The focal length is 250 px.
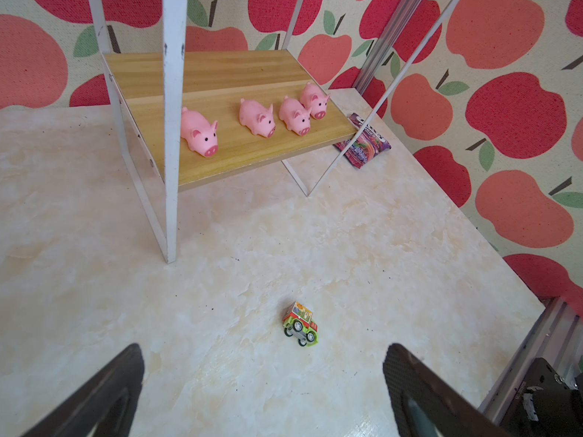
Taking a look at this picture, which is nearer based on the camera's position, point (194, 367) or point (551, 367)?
point (194, 367)

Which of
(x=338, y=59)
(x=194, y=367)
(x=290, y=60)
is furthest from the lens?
(x=338, y=59)

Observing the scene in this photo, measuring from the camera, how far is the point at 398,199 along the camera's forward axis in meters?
0.610

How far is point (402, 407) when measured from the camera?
90 mm

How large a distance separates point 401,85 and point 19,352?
37.55 inches

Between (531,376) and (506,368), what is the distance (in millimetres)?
34

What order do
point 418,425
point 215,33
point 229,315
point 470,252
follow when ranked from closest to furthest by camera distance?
point 418,425 → point 229,315 → point 215,33 → point 470,252

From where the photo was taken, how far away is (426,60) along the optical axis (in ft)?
2.308

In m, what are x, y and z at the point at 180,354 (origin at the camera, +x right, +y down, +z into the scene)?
(-0.139, 0.157, 0.297)

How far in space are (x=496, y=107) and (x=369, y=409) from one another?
66.3 cm

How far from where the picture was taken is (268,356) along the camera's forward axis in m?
0.337

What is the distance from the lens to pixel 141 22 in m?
0.386

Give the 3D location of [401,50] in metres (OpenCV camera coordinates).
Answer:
(0.310, -0.451, 0.743)

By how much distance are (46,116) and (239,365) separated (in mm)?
487

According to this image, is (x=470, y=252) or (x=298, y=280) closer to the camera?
(x=298, y=280)

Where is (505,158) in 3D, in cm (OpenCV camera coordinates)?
(49.7, -13.3, 64.1)

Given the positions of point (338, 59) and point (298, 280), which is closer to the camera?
point (298, 280)

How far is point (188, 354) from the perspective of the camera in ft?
0.989

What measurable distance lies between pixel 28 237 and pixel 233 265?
27.0 cm

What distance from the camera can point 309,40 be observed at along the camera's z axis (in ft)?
2.019

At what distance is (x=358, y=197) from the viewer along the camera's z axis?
1.846 feet

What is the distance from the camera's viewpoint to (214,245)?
382 millimetres

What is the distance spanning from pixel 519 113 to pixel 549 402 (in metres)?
0.519
